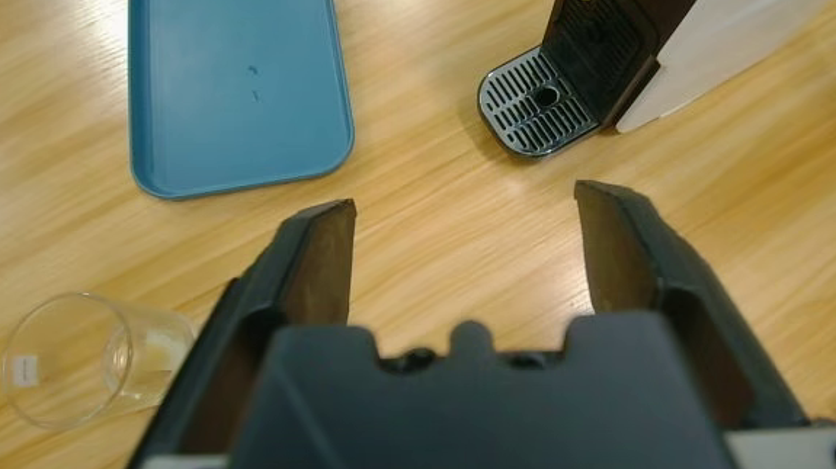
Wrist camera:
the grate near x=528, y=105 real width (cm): 6.9
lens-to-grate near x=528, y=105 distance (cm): 33.9
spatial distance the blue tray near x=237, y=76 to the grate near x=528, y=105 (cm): 23.9
